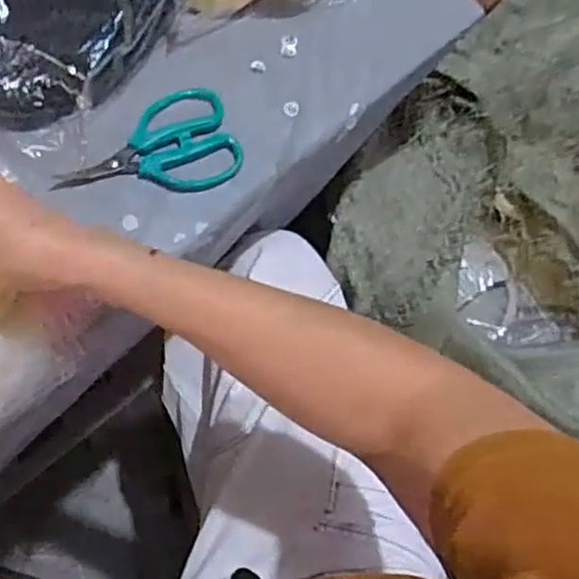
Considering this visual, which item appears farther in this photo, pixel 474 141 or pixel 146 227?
pixel 474 141

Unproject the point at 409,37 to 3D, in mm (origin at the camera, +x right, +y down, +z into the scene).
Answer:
(92, -214, 652)

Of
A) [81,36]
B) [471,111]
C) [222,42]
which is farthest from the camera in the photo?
[471,111]

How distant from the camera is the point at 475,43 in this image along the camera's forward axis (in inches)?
33.50

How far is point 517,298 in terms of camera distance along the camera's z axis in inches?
35.71

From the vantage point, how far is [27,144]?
0.509 meters

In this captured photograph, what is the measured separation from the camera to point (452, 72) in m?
0.850

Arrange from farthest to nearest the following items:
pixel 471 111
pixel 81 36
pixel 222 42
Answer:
pixel 471 111 > pixel 222 42 > pixel 81 36

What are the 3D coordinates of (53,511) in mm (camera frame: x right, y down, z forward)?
(-401, 380, 1035)

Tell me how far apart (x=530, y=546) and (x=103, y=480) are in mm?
942

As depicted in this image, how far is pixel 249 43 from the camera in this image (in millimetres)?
611

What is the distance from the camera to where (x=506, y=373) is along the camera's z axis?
33.09 inches

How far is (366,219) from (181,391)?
0.951 feet

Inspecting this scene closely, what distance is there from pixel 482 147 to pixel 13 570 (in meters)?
0.908

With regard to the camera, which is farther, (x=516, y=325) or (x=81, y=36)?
(x=516, y=325)

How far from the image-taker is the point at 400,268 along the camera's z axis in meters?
0.828

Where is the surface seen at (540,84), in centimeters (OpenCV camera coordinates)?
(27.2, -22.8, 89.9)

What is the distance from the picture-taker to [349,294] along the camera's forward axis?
0.809 m

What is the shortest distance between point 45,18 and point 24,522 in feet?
2.689

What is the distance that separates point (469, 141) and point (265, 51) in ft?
1.107

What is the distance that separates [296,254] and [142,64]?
9.19 inches

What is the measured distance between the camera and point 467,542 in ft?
0.941

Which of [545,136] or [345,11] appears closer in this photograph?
[345,11]
